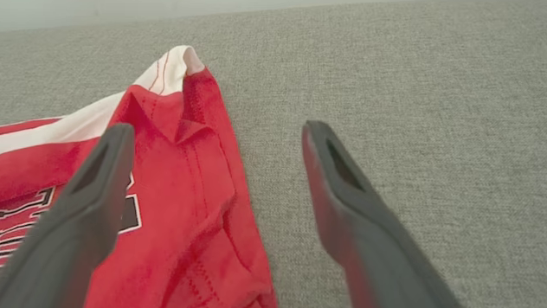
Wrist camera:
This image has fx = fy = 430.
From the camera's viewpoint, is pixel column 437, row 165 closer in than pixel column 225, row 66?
yes
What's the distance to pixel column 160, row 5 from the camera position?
457 mm
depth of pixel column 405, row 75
234 mm
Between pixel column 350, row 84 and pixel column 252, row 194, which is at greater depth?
pixel column 350, row 84
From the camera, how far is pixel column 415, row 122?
207 mm
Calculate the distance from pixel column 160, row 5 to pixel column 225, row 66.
241 mm
